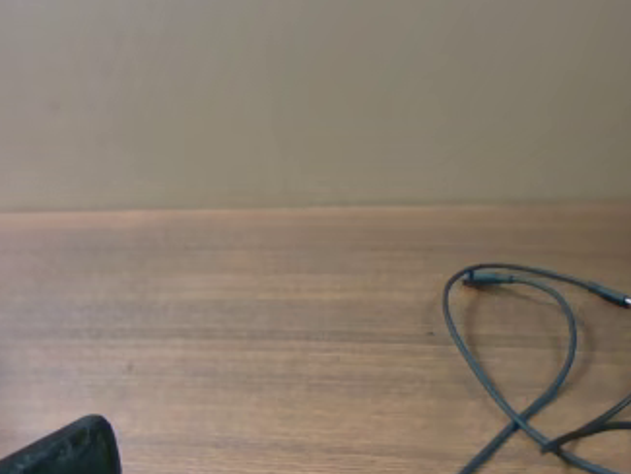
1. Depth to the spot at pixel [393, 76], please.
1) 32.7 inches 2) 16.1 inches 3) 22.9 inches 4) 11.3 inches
3)
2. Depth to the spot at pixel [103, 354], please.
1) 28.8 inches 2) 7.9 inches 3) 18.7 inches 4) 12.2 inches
3)
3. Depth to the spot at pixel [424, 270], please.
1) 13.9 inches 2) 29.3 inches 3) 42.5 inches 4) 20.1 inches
4)
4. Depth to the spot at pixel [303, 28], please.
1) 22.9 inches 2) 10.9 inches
1)
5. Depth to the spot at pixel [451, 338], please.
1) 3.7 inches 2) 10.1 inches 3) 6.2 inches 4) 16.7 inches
4)
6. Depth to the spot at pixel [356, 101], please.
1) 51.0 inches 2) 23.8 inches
2)
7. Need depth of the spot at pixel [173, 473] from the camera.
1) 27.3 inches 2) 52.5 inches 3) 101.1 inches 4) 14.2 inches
4)
